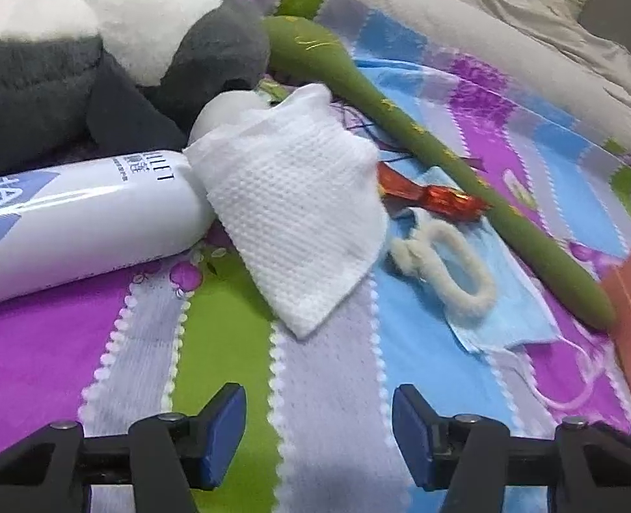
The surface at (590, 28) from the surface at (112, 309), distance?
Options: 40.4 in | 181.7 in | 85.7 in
85.7 in
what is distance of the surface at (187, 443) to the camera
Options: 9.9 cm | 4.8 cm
9.9 cm
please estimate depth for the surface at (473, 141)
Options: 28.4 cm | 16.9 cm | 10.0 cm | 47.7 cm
47.7 cm
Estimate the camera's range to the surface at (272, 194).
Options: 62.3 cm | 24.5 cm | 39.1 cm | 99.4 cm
24.5 cm
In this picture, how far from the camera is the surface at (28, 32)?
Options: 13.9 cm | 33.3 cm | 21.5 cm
21.5 cm
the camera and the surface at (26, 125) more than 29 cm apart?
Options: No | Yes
No
